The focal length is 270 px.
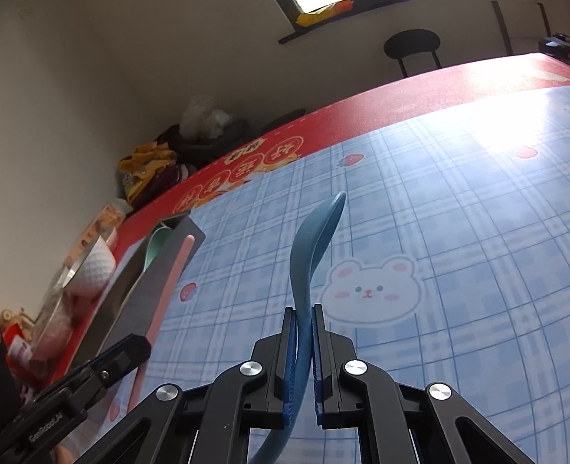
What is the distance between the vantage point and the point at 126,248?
537 mm

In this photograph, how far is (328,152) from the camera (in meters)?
0.324

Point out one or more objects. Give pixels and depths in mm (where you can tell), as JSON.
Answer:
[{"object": "metal tray", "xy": [142, 295]}, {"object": "blue spoon", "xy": [313, 242], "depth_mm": 124}, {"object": "pink stick", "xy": [164, 306]}, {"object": "blue plaid tablecloth", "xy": [501, 268], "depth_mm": 113}, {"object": "green spoon", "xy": [155, 243]}]

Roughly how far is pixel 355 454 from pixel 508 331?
0.095m

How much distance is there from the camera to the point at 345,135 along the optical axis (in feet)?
1.104

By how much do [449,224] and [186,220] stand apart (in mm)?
273

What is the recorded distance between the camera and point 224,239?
29.9 cm

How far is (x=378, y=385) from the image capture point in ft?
0.209

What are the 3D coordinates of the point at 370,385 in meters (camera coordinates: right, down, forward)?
(0.024, 0.043, 0.064)

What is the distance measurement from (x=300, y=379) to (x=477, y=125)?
0.285 meters

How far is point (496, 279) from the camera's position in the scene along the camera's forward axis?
0.111m

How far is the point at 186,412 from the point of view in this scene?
6.1cm

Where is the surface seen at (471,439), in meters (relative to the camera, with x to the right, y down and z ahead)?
(0.047, 0.052, 0.040)

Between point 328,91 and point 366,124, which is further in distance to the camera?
point 328,91

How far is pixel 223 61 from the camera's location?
103.3 cm

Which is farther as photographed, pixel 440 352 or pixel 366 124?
pixel 366 124

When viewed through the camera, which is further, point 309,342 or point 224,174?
point 224,174

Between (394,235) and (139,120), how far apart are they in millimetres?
1402
